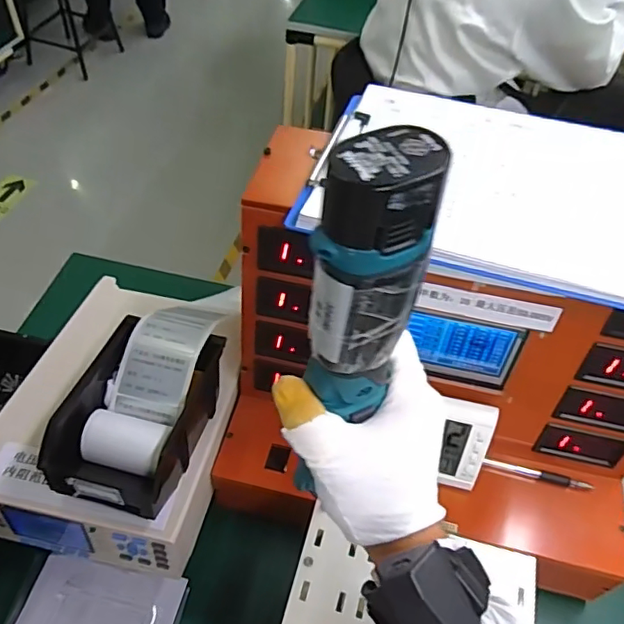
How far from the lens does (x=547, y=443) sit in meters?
0.545

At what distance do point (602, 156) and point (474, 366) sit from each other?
21.1 cm

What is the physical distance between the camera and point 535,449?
555mm

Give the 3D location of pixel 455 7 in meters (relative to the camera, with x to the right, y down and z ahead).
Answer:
(0.243, -0.514, 1.033)

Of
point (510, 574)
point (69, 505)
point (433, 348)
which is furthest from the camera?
point (433, 348)

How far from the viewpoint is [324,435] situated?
0.884ft

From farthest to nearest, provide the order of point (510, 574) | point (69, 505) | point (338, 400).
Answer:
point (69, 505) > point (510, 574) > point (338, 400)

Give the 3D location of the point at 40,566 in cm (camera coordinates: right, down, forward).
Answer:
(-27.9, 26.0, 52.5)

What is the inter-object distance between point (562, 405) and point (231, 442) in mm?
320

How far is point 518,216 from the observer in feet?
1.504

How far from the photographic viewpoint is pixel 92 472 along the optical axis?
0.463m

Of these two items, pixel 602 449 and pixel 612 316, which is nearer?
pixel 612 316

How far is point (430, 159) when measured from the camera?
0.192 meters

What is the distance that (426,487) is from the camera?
0.302 m

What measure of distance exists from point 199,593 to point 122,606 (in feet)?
0.257

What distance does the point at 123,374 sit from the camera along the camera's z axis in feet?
1.659

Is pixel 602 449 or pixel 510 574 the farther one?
pixel 602 449

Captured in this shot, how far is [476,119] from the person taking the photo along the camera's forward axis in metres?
0.538

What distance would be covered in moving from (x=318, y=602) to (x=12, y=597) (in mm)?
334

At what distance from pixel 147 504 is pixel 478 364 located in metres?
0.318

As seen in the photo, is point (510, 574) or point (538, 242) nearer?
point (510, 574)

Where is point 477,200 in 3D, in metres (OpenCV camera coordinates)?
(0.132, -0.086, 0.465)

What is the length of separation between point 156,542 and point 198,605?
0.118 metres
